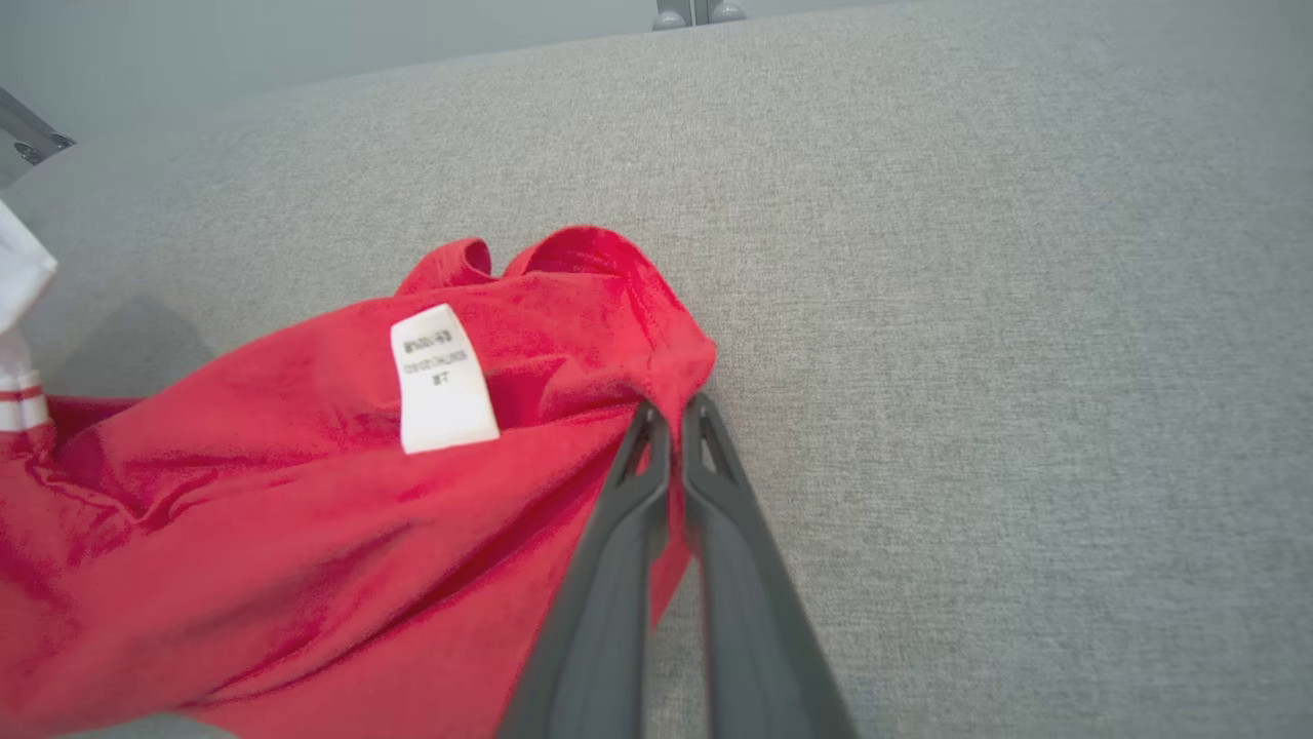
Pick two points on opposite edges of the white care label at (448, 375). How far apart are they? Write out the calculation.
Physical span: about 2.4 cm
Edges: (400, 384), (481, 369)
Span in the image = sqrt((481 - 400)^2 + (384 - 369)^2) = 82 px
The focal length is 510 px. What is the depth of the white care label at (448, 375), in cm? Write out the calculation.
Distance = focal length * physical span / span in the image = 510 * 2.4 / 82 = 14.9 cm
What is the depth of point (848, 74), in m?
0.259
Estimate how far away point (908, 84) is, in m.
0.248
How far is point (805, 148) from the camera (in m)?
0.233
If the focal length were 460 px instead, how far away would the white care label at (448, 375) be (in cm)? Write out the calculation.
Distance = focal length * physical span / span in the image = 460 * 2.4 / 82 = 13.5 cm
